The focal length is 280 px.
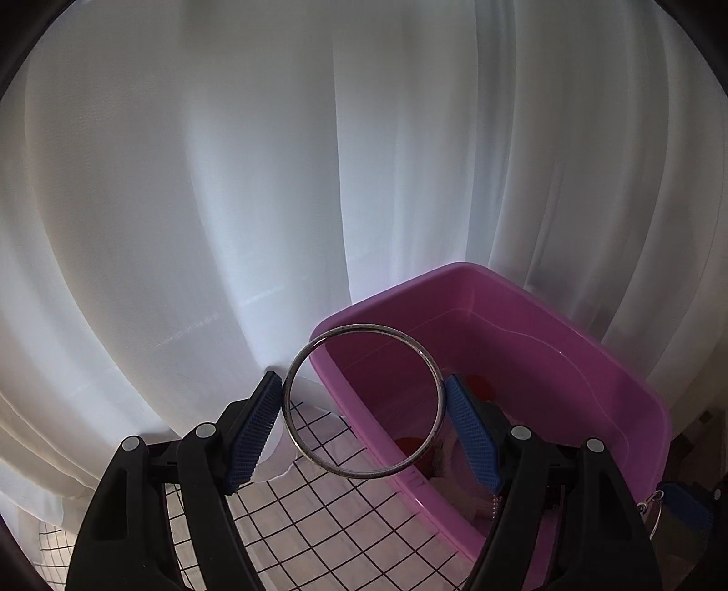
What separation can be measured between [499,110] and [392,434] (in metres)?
0.478

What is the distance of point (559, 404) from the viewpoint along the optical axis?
0.923 feet

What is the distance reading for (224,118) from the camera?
0.160 m

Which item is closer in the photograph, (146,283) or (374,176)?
(146,283)

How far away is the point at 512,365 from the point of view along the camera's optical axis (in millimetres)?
341

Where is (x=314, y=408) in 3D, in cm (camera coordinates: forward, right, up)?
(39.2, -7.3, -15.5)

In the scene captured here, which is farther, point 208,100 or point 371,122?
point 371,122

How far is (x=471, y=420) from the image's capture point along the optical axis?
87mm

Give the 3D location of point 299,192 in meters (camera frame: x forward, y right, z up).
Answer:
(0.209, -0.052, 0.090)

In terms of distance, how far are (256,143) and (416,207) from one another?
192 mm

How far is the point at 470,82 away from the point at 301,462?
0.501m

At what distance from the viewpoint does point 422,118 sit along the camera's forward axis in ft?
0.801

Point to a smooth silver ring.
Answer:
(363, 401)

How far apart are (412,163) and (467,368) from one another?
311mm

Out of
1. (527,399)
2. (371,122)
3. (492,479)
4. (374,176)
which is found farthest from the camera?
(527,399)

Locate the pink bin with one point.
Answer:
[628,391]

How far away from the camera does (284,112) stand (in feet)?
0.546

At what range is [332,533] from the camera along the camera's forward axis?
243 mm

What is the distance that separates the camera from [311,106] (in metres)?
0.167
